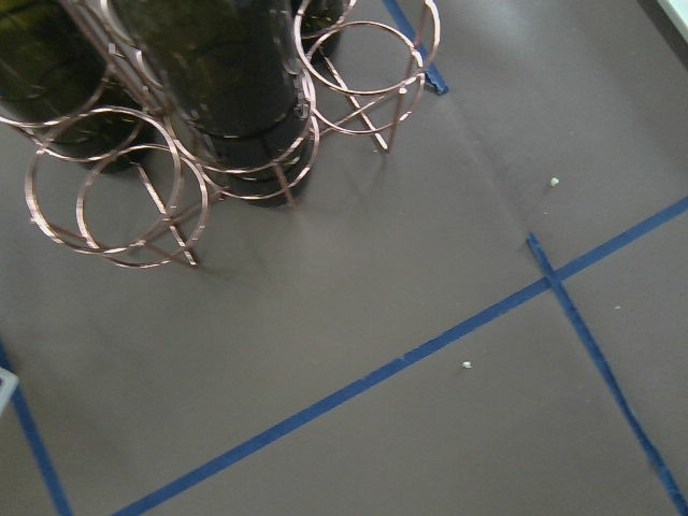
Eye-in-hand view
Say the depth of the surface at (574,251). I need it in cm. Maybe 39.9 cm.
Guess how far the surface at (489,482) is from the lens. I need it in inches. 14.6 in or so.
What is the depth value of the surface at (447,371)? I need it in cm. Somewhere near 38.3 cm.
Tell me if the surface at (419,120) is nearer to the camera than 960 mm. Yes.
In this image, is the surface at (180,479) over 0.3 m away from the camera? Yes.
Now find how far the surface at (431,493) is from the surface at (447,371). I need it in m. About 0.090 m, straight-line.
